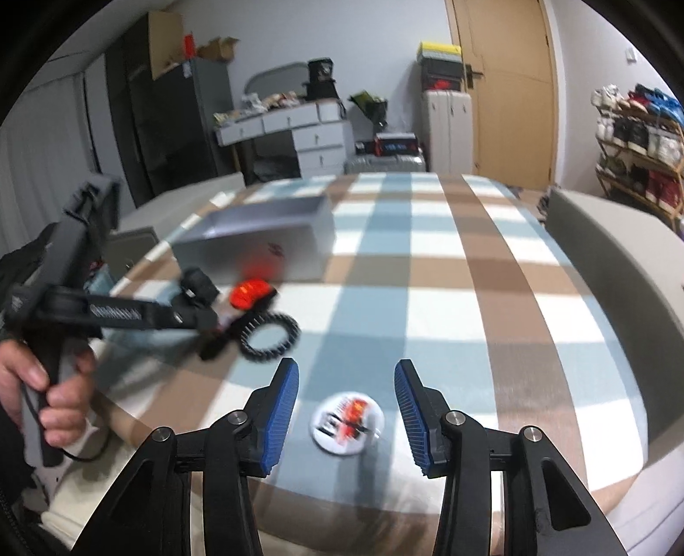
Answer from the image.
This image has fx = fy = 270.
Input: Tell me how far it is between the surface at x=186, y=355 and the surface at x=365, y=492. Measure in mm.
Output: Straight line: 187 mm.
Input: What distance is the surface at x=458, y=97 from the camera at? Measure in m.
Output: 1.226 m or so.
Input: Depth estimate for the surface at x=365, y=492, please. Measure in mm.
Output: Its depth is about 106 mm.
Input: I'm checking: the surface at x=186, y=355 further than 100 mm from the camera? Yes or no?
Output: Yes.
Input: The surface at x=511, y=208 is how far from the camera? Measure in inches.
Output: Estimated at 15.5 in.
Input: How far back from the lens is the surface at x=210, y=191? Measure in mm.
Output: I'd estimate 614 mm.
